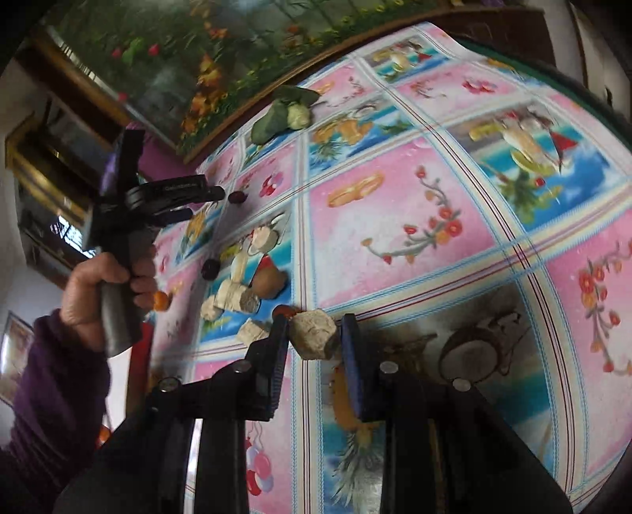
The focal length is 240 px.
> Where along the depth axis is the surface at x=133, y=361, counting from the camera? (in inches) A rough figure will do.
10
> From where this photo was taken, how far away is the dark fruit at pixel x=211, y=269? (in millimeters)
256
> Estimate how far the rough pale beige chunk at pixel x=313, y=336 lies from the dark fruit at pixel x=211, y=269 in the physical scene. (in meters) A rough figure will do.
0.19
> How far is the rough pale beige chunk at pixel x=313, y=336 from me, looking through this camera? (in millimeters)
112
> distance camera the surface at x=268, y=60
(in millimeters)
890
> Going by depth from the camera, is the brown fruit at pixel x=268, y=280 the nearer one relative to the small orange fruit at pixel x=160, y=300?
Yes
